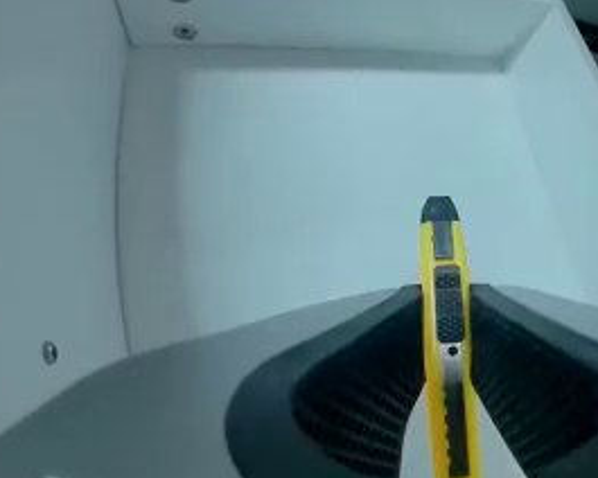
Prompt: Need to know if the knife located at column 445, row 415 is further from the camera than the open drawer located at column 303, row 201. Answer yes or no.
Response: No

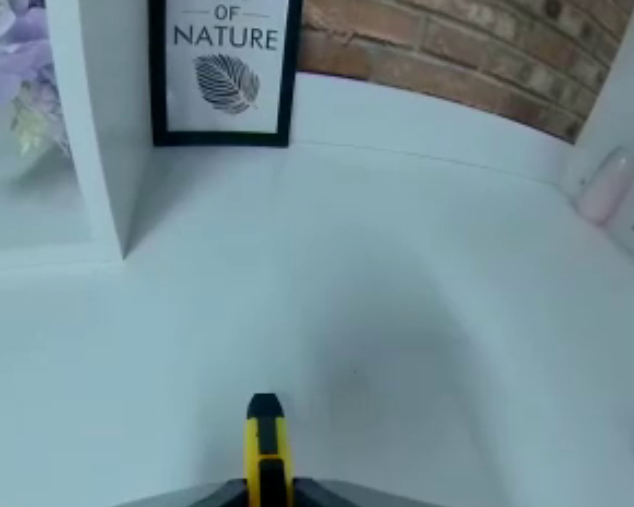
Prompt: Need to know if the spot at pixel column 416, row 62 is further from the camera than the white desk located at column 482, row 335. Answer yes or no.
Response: Yes

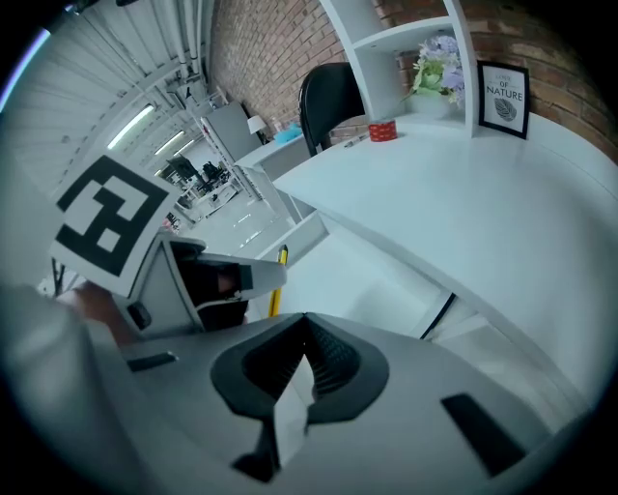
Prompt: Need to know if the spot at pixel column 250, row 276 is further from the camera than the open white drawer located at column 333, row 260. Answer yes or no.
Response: No

